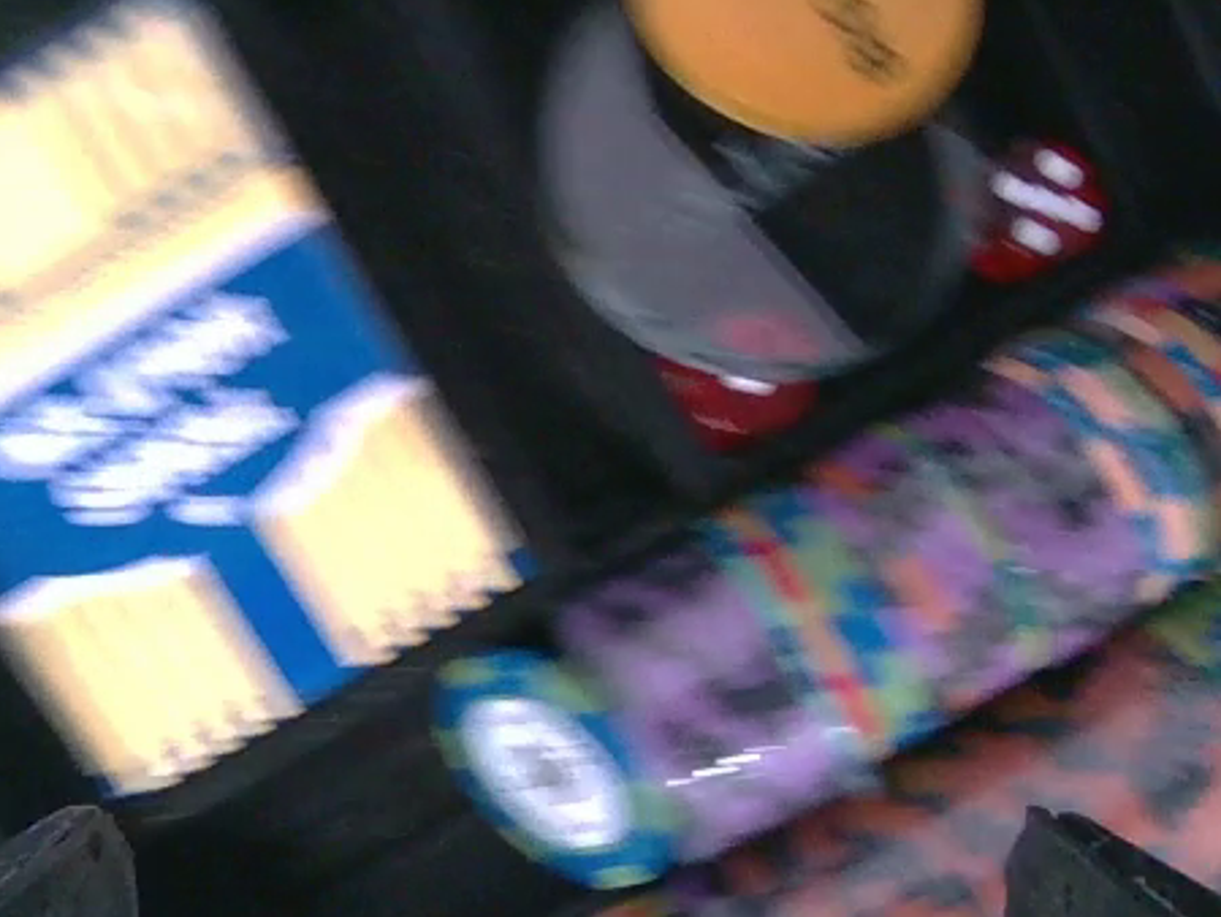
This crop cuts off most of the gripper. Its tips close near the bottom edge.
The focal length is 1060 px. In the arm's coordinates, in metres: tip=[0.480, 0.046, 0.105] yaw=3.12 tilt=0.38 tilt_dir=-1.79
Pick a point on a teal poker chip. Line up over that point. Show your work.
Teal poker chip: pixel (525, 731)
Spot straight below the gripper: (542, 723)
Gap right in the image ≈ -0.002 m
Gap up in the image ≈ -0.002 m
Image right, in the arm's axes = (cos(yaw), sin(yaw)) = (cos(3.12), sin(3.12)) = (-1.000, 0.022)
Image up, in the arm's axes = (-sin(yaw), cos(yaw)) = (-0.022, -1.000)
Move = gap right × image right + gap up × image up = -0.002 × (-1.000, 0.022) + (-0.002) × (-0.022, -1.000) = (0.002, 0.002) m
Target = tip + move = (0.480, 0.046) + (0.002, 0.002) = (0.482, 0.048) m
Distance to move = √(0.002² + 0.002²) = 0.003 m
Lined up before moving (within 0.02 m)? 0.003 < 0.02, so yes
